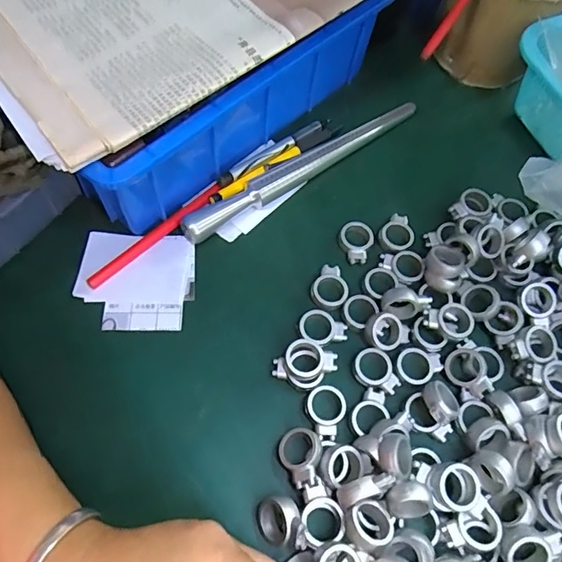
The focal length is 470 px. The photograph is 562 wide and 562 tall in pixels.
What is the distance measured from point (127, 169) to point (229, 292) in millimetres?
112

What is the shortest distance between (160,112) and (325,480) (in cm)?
23.8

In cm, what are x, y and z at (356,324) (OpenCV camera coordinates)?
(5.3, 3.1, 33.1)

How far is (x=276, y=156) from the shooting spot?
15.04 inches

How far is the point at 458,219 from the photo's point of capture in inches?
14.41

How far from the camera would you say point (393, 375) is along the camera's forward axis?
0.318 m

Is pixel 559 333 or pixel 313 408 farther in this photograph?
pixel 559 333

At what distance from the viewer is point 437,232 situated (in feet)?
1.208

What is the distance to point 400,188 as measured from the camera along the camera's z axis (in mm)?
394

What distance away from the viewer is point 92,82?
295 mm

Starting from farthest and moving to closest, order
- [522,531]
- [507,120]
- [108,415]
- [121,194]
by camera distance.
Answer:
[507,120] → [121,194] → [108,415] → [522,531]

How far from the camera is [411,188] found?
1.294 feet

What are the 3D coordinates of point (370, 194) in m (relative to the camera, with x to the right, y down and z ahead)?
(0.074, -0.071, 0.388)

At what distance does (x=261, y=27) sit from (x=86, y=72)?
0.382ft

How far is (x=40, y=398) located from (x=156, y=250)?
12.6 centimetres

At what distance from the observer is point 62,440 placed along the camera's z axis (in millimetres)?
291

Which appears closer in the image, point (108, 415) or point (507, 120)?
point (108, 415)

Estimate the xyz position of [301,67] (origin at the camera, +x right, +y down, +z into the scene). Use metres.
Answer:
(0.015, -0.157, 0.346)

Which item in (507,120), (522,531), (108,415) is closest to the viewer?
(522,531)

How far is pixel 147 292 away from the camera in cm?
33.6

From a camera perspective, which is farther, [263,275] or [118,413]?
[263,275]

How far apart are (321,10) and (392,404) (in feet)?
0.876

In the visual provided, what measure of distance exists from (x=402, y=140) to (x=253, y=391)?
0.837ft
